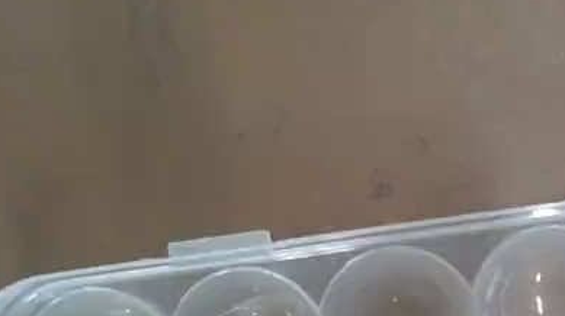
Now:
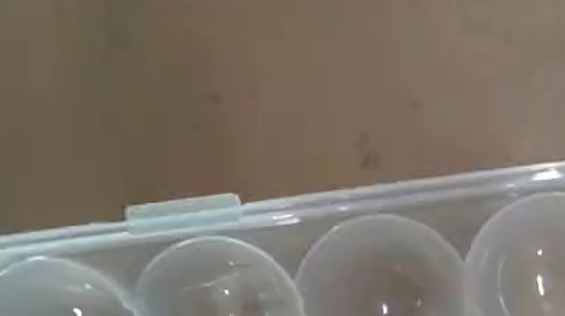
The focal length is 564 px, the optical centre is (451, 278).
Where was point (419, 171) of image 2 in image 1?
[427, 202]
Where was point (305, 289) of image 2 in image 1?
[328, 314]
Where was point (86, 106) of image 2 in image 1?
[120, 144]
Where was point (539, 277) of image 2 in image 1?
[538, 299]
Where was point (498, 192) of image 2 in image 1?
[501, 226]
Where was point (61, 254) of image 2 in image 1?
[107, 284]
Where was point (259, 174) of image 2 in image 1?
[281, 206]
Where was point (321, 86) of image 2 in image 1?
[337, 124]
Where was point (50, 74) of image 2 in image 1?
[87, 116]
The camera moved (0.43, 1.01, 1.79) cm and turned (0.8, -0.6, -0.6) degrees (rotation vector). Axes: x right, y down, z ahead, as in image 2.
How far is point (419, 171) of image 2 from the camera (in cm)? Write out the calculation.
Match in image 1: (427, 202)
Lens distortion: small
With the camera's turn undone = (427, 202) rotated by (-0.8, 0.6, 0.6) degrees = (434, 210)
Parallax in y = 210 - 171 = 39 px
Pixels from centre = 210 - 278 = -68 px
Depth = (focal length * move down - pixels from centre * move ahead) / parallax = (564 * 1.01 - (-68) * 1.79) / 39 = (569.64 - (-121.72)) / 39 = 691.36 / 39 = 17.7 cm
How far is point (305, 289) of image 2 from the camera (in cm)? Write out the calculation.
Match in image 1: (328, 314)
Lens distortion: small
With the camera's turn undone = (328, 314) rotated by (-0.8, 0.6, 0.6) degrees = (334, 321)
Parallax in y = 321 - 289 = 32 px
Pixels from centre = 321 - 278 = 43 px
Depth = (focal length * move down - pixels from centre * move ahead) / parallax = (564 * 1.01 - 43 * 1.79) / 32 = (569.64 - 76.97) / 32 = 492.67 / 32 = 15.4 cm
